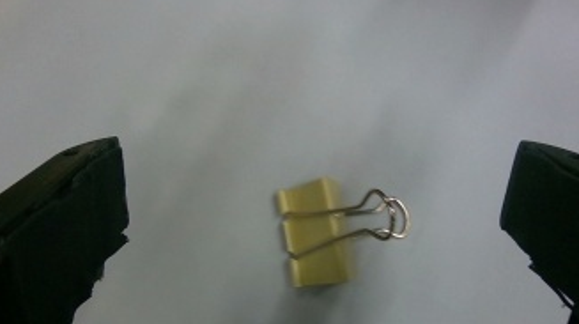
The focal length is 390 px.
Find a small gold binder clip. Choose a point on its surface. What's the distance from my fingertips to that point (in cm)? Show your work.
Where the fingertips would meet: at (310, 165), depth ≈ 11.4 cm
Small gold binder clip: at (317, 238), depth ≈ 15.6 cm
Ahead = object depth − fingertip depth = 15.6 − 11.4 = 4.2 cm
Right of the fingertips ≈ 0.7 cm
Down from the fingertips ≈ 3.2 cm
Distance = √(ahead² + right² + down²) = √(4.2² + 0.7² + 3.2²) = 5.3 cm
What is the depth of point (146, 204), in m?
0.180
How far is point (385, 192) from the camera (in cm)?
17.7
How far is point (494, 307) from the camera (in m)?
0.164
